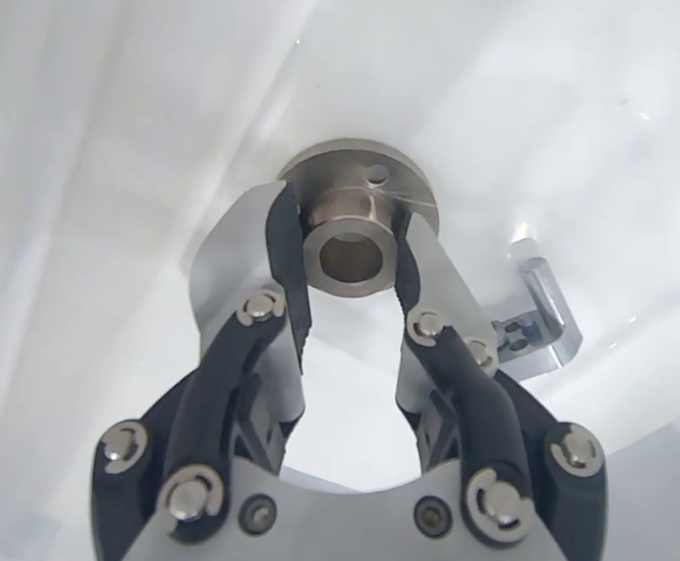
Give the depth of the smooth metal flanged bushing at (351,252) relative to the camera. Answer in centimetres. Along the camera's viewing axis, the smooth metal flanged bushing at (351,252) is 13.0 centimetres out.
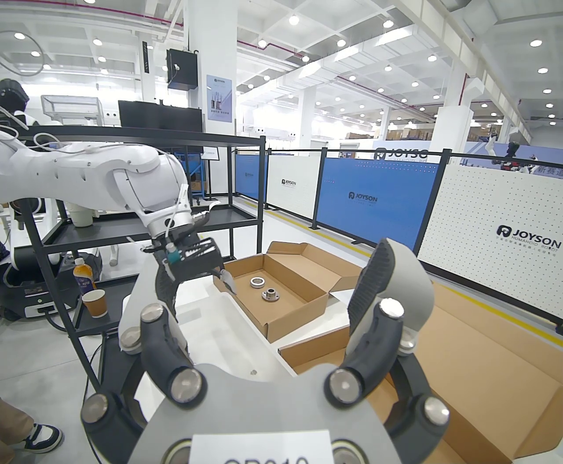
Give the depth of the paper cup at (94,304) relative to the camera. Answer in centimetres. Along the camera's viewing axis, the paper cup at (94,304) is 72.6 centimetres out.
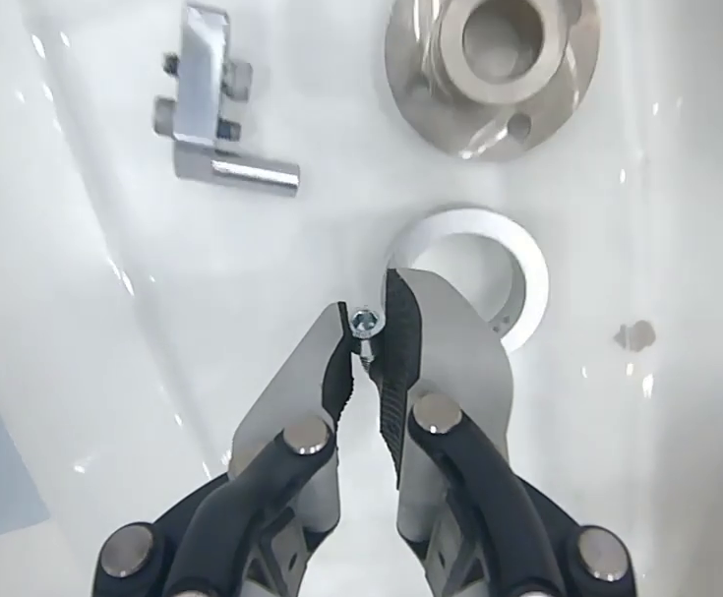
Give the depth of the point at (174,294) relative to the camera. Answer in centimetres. Along the camera's viewing axis, the point at (174,294) is 17.2 centimetres out.
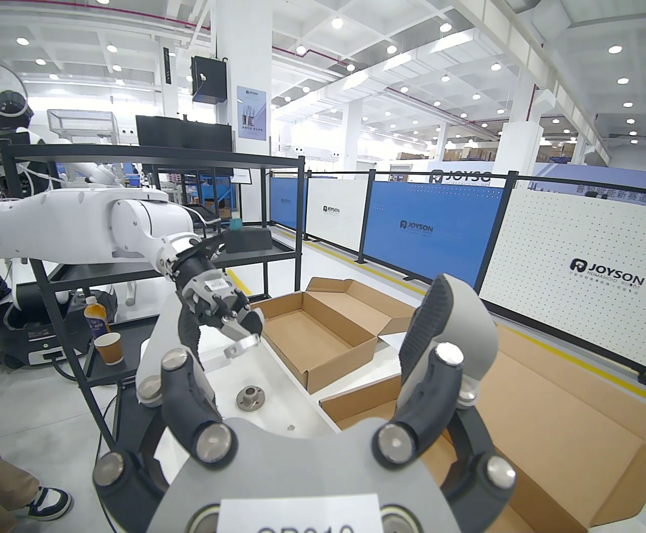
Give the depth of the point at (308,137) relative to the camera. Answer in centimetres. Along the camera's viewing axis, the point at (308,137) is 590.7 centimetres out.
